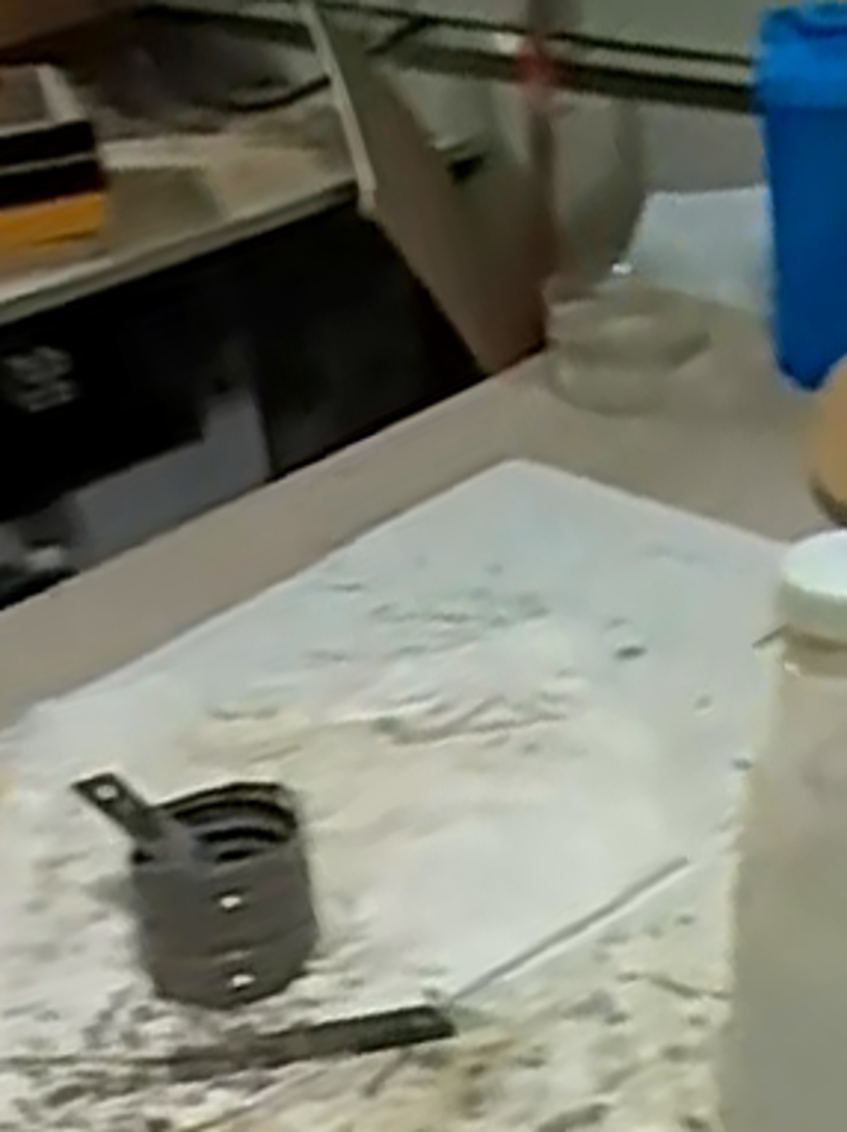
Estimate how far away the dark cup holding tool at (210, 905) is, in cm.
70.1
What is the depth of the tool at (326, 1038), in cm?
66.8
